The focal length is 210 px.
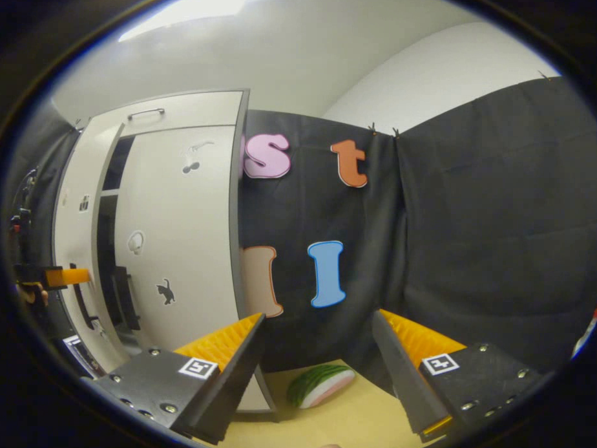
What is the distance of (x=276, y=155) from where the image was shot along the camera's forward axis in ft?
2.632

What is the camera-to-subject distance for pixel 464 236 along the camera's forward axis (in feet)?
2.079

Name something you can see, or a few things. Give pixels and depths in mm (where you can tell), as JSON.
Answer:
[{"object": "metal handle", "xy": [145, 113]}, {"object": "watermelon-slice toy", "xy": [320, 386], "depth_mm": 497}, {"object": "wooden table", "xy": [349, 418]}]

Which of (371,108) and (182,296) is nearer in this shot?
(182,296)

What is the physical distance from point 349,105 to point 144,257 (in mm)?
2094

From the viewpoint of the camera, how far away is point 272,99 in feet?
6.336

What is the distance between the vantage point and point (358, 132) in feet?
3.168

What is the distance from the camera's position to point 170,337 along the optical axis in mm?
293

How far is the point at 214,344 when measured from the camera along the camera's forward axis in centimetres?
9.6

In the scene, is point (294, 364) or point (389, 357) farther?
point (294, 364)

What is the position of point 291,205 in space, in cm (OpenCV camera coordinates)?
(-2.9, -8.2, 80.0)

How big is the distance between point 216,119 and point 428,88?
128.9 centimetres

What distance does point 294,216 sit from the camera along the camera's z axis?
79.9 cm

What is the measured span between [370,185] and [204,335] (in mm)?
912

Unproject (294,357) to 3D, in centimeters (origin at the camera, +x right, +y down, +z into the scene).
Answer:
(-3.5, 66.4, 73.5)

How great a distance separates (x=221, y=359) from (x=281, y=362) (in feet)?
2.895

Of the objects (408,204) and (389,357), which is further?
(408,204)

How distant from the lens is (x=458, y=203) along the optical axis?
2.183 ft
